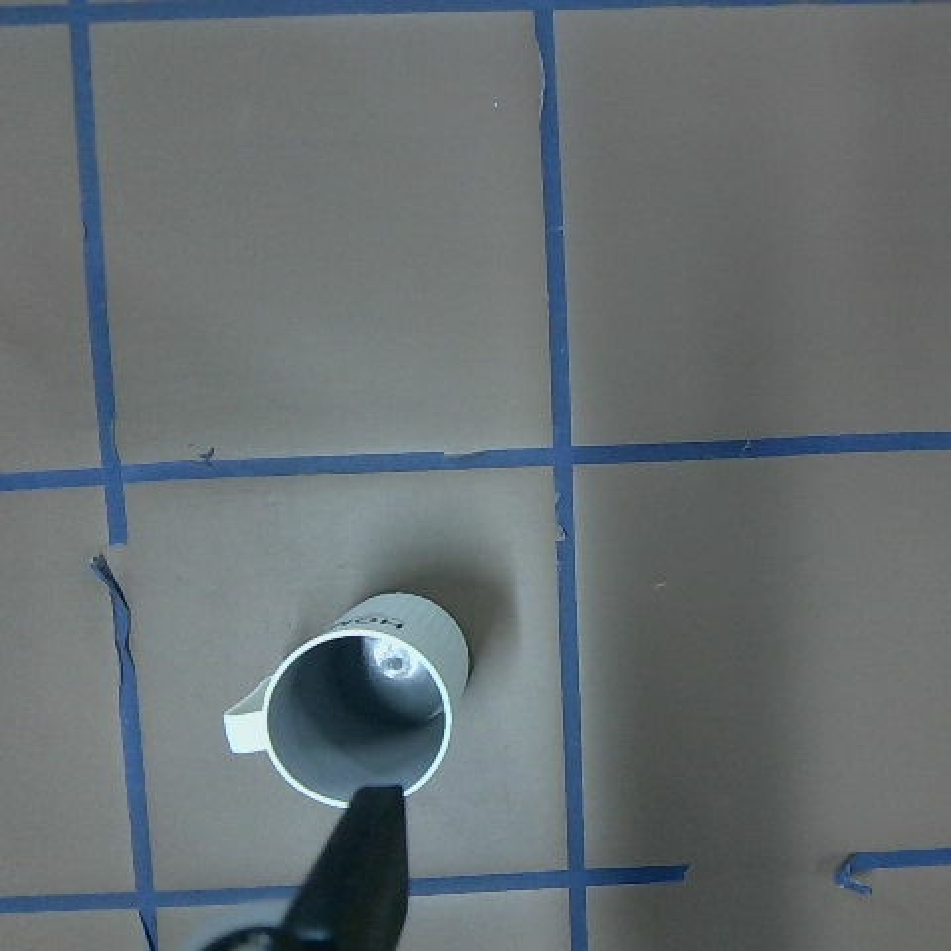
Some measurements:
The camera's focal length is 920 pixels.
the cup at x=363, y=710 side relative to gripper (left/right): left
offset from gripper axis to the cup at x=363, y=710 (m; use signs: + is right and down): [-0.15, 0.11]
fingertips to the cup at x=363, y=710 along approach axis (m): 0.33
